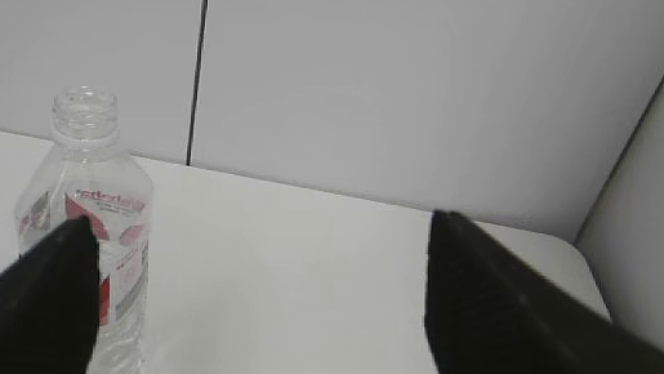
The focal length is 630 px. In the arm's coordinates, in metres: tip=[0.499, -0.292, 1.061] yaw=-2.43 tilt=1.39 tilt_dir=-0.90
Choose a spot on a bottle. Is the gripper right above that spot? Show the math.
Bottle: pixel (88, 177)
Going straight down, the gripper lands: below the image
Gap right in the image ≈ -0.053 m
Gap up in the image ≈ 0.149 m
Image right, in the arm's axes = (cos(yaw), sin(yaw)) = (cos(-2.43), sin(-2.43)) = (-0.757, -0.653)
Image up, in the arm's axes = (-sin(yaw), cos(yaw)) = (0.653, -0.757)
Move = gap right * image right + gap up * image up = -0.053 * (-0.757, -0.653) + 0.149 * (0.653, -0.757) = (0.137, -0.078) m
Target = tip + move = (0.499, -0.292) + (0.137, -0.078) = (0.636, -0.370) m
Distance to move = sqrt(0.137^2 + (-0.078)^2) = 0.158 m
Lined up (within 0.02 m)? 0.158 >= 0.02, so no
